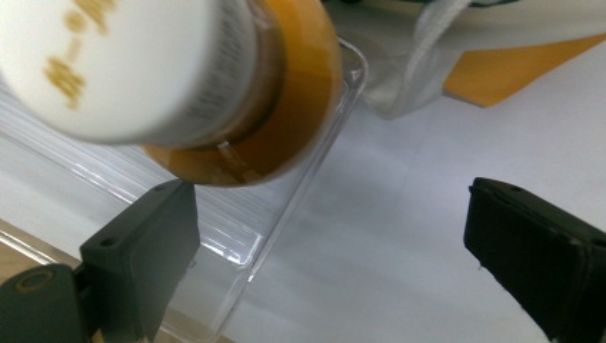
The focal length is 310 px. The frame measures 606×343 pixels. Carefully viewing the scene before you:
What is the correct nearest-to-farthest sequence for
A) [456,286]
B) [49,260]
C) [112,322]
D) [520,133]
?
[112,322], [520,133], [456,286], [49,260]

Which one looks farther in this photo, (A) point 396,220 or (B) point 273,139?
(A) point 396,220

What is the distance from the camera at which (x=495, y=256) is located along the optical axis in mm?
84

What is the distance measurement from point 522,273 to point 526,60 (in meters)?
0.14

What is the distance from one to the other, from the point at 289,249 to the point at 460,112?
0.15m

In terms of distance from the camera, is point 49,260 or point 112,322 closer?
point 112,322

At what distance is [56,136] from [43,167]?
27 mm

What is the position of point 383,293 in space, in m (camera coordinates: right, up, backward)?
(0.058, -0.088, -0.222)

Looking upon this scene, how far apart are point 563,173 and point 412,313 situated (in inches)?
5.38

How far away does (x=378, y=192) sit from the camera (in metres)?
0.21

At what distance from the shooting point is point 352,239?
0.22 meters

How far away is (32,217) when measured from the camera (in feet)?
0.77

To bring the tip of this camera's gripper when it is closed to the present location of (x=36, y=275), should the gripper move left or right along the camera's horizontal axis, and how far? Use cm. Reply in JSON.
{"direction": "left", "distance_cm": 5.9}

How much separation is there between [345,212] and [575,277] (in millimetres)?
155

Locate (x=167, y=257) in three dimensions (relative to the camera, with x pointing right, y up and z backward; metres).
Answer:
(-0.033, -0.021, -0.076)

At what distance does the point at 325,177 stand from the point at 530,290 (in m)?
0.15

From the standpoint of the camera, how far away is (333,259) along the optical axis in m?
0.22

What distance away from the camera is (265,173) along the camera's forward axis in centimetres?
8.7

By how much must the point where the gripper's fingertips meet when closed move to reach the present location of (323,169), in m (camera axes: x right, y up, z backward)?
(0.006, 0.008, -0.099)

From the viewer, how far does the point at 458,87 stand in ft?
0.60

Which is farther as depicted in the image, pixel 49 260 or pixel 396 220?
pixel 49 260

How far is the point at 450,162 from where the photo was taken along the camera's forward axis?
0.20m

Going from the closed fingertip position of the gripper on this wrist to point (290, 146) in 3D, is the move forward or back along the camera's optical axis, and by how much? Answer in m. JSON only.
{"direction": "back", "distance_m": 0.029}

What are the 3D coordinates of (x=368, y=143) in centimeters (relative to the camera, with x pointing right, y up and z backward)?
(4.3, 1.8, -20.6)

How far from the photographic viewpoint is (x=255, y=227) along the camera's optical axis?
0.726ft

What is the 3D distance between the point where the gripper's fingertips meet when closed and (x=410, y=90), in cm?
4.6

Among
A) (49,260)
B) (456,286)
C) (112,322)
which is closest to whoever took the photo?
(112,322)
